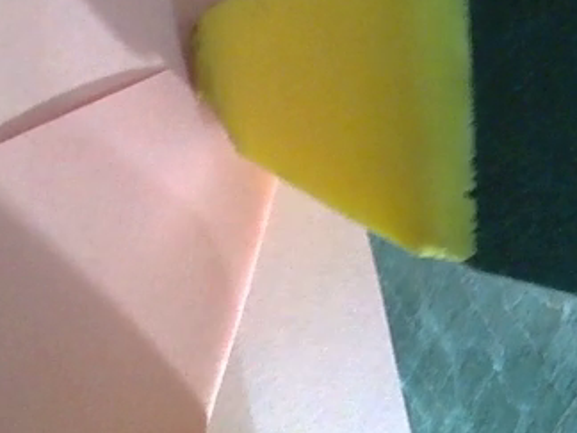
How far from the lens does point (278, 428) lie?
102 mm

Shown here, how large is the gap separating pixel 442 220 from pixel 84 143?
3.9 centimetres

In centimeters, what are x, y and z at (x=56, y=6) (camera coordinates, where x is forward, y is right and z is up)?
(7.4, -2.5, 2.2)

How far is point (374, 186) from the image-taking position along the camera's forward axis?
70mm

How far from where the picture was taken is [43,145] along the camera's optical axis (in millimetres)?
74

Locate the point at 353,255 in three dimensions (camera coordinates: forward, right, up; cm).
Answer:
(11.2, 1.0, -0.6)

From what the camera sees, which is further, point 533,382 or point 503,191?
point 533,382

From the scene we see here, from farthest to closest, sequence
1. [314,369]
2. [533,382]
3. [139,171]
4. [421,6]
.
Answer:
[533,382] > [314,369] > [139,171] > [421,6]

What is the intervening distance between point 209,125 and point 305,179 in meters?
0.018

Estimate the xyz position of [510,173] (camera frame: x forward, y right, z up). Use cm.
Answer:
(6.4, 2.0, 0.4)

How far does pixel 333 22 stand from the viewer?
0.067m

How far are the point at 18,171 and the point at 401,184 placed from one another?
39mm

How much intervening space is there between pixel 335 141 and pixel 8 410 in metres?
0.044

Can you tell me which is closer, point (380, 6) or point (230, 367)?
point (380, 6)

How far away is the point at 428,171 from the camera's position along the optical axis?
0.065 metres

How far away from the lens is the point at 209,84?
3.40 inches

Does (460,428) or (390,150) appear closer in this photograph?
(390,150)

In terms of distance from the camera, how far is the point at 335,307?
110mm

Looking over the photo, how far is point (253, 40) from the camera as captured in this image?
7.7cm

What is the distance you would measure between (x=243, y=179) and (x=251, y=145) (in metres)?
0.012

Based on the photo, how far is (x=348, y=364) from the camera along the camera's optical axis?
4.45 inches

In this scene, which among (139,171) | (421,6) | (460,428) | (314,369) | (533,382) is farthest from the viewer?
(533,382)
